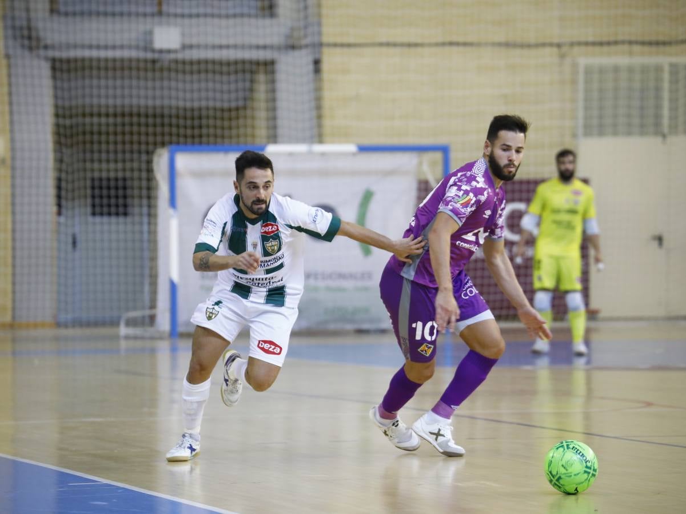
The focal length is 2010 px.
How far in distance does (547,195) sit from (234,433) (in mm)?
11449

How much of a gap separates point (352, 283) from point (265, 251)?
17989 millimetres

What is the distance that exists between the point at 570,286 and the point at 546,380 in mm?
5183

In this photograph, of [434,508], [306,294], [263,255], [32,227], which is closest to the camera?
[434,508]

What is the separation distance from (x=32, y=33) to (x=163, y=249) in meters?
6.37

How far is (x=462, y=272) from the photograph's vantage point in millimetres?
11537

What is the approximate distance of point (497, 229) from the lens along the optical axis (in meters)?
11.6

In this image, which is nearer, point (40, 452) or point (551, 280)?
point (40, 452)

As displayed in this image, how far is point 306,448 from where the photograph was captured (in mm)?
11696

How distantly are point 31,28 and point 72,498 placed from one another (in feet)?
85.4

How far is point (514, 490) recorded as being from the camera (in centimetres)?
924

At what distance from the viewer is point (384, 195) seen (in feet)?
96.2

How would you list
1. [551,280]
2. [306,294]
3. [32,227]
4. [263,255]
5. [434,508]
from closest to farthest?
[434,508] → [263,255] → [551,280] → [306,294] → [32,227]

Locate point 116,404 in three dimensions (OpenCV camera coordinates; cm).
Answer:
(-176, 115, 1564)

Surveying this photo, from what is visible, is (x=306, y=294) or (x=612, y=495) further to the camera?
(x=306, y=294)

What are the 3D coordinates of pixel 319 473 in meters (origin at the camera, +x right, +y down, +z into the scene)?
(-0.12, 1.10, 10.20)

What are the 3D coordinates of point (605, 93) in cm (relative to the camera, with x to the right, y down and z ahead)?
(481, -299, 3677)

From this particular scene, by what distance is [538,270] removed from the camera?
78.3 feet

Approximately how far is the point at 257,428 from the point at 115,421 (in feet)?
3.94

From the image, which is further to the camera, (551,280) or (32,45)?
(32,45)

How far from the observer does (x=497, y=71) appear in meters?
36.1

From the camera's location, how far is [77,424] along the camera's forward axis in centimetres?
1358

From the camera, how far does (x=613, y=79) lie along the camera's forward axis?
121ft
